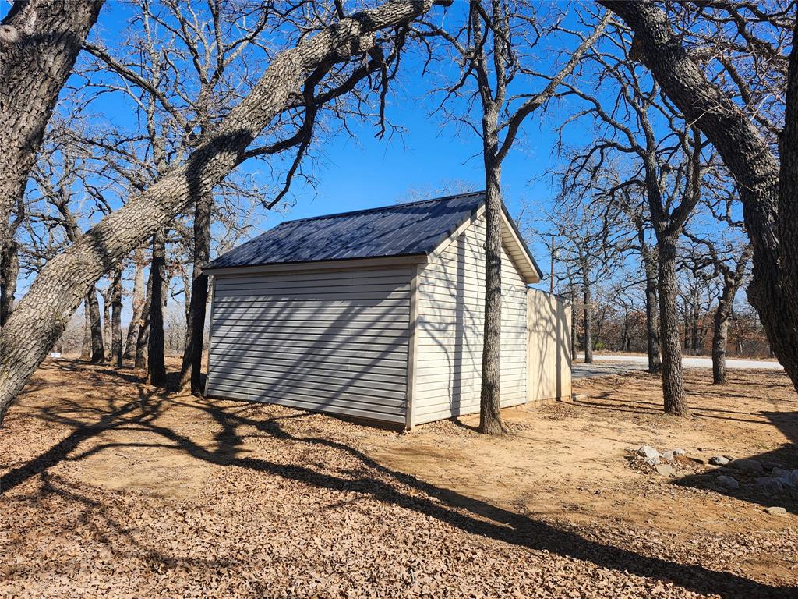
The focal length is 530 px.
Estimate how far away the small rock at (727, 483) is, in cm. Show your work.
Endpoints: (715, 479), (739, 485)
Real span ≈ 24.1 cm
Apparent span = √((739 − 715)² + (485 − 479)²) = 25 px
Depth = focal length × real span / apparent span = 530 × 24.1 / 25 = 510.9 cm
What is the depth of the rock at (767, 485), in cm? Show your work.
Endpoints: (755, 483), (784, 487)
Real span ≈ 28.9 cm
Apparent span = √((784 − 755)² + (487 − 483)²) = 29 px
Depth = focal length × real span / apparent span = 530 × 28.9 / 29 = 528.2 cm
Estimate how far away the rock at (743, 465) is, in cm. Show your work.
Endpoints: (728, 464), (762, 466)
Real span ≈ 38.2 cm
Apparent span = √((762 − 728)² + (466 − 464)²) = 34 px
Depth = focal length × real span / apparent span = 530 × 38.2 / 34 = 595.5 cm
